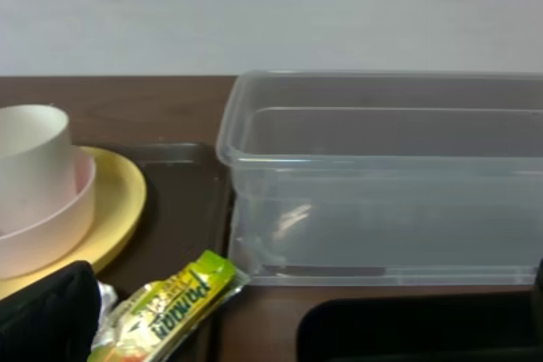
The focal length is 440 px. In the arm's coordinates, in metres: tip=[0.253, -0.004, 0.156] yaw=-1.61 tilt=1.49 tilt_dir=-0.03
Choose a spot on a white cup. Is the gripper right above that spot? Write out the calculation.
White cup: pixel (6, 167)
Spot straight below the gripper: below the picture
Offset right in the picture ≈ -0.189 m
Offset up in the picture ≈ 0.160 m
Picture right, in the arm's axes = (cos(yaw), sin(yaw)) = (cos(-1.61), sin(-1.61)) = (-0.039, -0.999)
Picture up, in the arm's axes = (-sin(yaw), cos(yaw)) = (0.999, -0.039)
Move = offset right × picture right + offset up × picture up = -0.189 × (-0.039, -0.999) + 0.160 × (0.999, -0.039) = (0.167, 0.183) m
Target = tip + move = (0.253, -0.004) + (0.167, 0.183) = (0.420, 0.179) m
Length of the move = √(0.167² + 0.183²) = 0.248 m
Lined up (within 0.02 m)? 0.248 ≥ 0.02, so no
